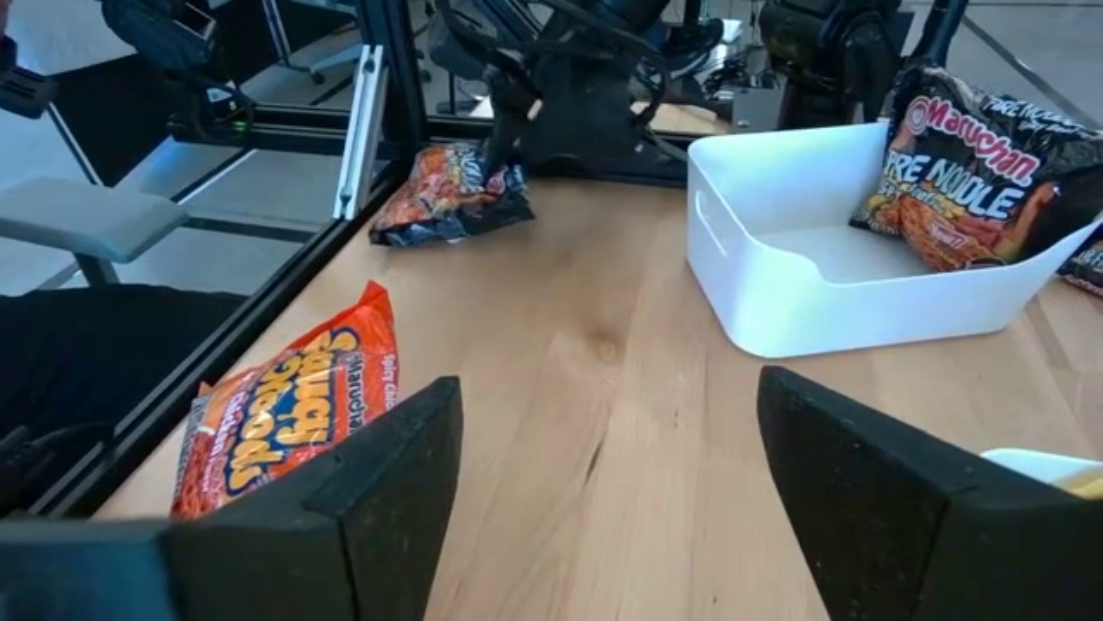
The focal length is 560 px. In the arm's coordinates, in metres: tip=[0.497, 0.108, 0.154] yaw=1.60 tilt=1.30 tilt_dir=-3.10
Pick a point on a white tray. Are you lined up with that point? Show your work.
White tray: at (817, 287)
Going straight down, the gripper lands: below the picture
Gap right in the picture: about 0.123 m
Gap up in the picture: about 0.157 m
Picture right, in the arm's axes = (cos(yaw), sin(yaw)) = (cos(1.60), sin(1.60)) = (-0.029, 1.000)
Picture up, in the arm's axes = (-sin(yaw), cos(yaw)) = (-1.000, -0.029)
Move = gap right * picture right + gap up * picture up = 0.123 * (-0.029, 1.000) + 0.157 * (-1.000, -0.029) = (-0.161, 0.118) m
Goal = tip + move = (0.497, 0.108) + (-0.161, 0.118) = (0.336, 0.226) m
Distance to move = sqrt((-0.161)^2 + 0.118^2) = 0.200 m
Lined up (within 0.02 m)? 0.200 >= 0.02, so no
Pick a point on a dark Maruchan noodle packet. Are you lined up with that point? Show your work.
Dark Maruchan noodle packet: at (990, 190)
Going straight down, the gripper lands: below the picture
Gap right in the picture: about 0.236 m
Gap up in the picture: about 0.216 m
Picture right, in the arm's axes = (cos(yaw), sin(yaw)) = (cos(1.60), sin(1.60)) = (-0.029, 1.000)
Picture up, in the arm's axes = (-sin(yaw), cos(yaw)) = (-1.000, -0.029)
Move = gap right * picture right + gap up * picture up = 0.236 * (-0.029, 1.000) + 0.216 * (-1.000, -0.029) = (-0.223, 0.230) m
Goal = tip + move = (0.497, 0.108) + (-0.223, 0.230) = (0.274, 0.338) m
Distance to move = sqrt((-0.223)^2 + 0.230^2) = 0.320 m
Lined up (within 0.02 m)? 0.320 >= 0.02, so no
